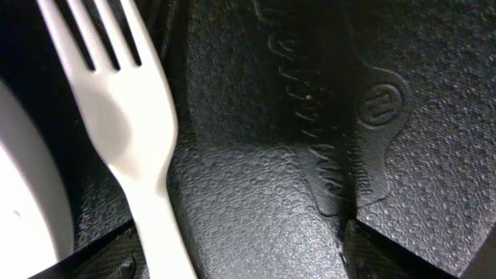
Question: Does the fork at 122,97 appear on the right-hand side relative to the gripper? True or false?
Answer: False.

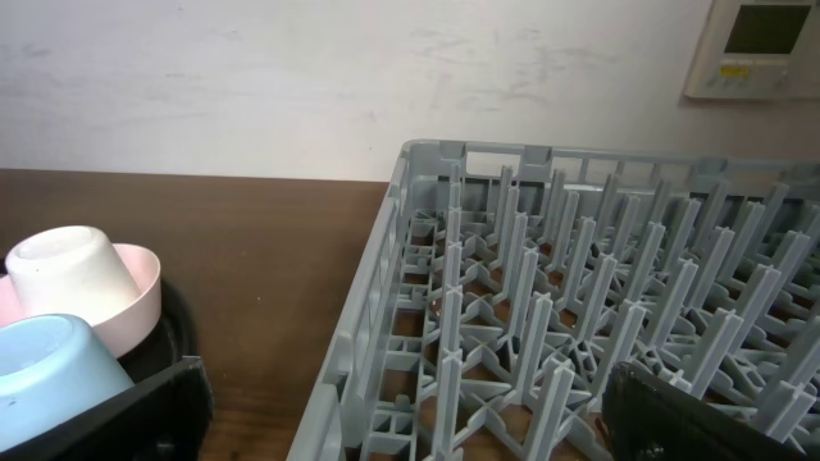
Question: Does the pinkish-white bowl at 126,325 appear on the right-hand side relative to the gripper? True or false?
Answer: False.

